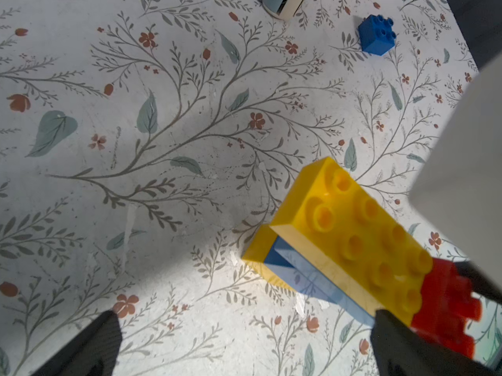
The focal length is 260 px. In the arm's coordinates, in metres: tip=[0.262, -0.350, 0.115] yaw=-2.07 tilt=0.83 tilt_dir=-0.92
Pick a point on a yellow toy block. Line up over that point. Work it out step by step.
Yellow toy block: at (333, 224)
Spot straight below the gripper: (186, 289)
Gap right in the picture ≈ 0.033 m
Gap up in the picture ≈ 0.033 m
Picture right, in the arm's axes = (cos(yaw), sin(yaw)) = (cos(-2.07), sin(-2.07)) = (-0.479, -0.878)
Picture up, in the arm's axes = (-sin(yaw), cos(yaw)) = (0.878, -0.479)
Move = gap right × picture right + gap up × picture up = 0.033 × (-0.479, -0.878) + 0.033 × (0.878, -0.479) = (0.013, -0.045) m
New position = tip + move = (0.262, -0.350) + (0.013, -0.045) = (0.275, -0.395) m
Length of the move = √(0.013² + (-0.045)²) = 0.047 m
Already lined up (within 0.02 m)? 0.047 ≥ 0.02, so no
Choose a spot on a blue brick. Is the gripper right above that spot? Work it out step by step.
Blue brick: at (377, 36)
Spot straight below the gripper: (186, 289)
Gap right in the picture ≈ 0.193 m
Gap up in the picture ≈ 0.241 m
Picture right, in the arm's axes = (cos(yaw), sin(yaw)) = (cos(-2.07), sin(-2.07)) = (-0.479, -0.878)
Picture up, in the arm's axes = (-sin(yaw), cos(yaw)) = (0.878, -0.479)
Move = gap right × picture right + gap up × picture up = 0.193 × (-0.479, -0.878) + 0.241 × (0.878, -0.479) = (0.119, -0.285) m
New position = tip + move = (0.262, -0.350) + (0.119, -0.285) = (0.381, -0.635) m
Length of the move = √(0.119² + (-0.285)²) = 0.309 m
Lined up (within 0.02 m)? 0.309 ≥ 0.02, so no
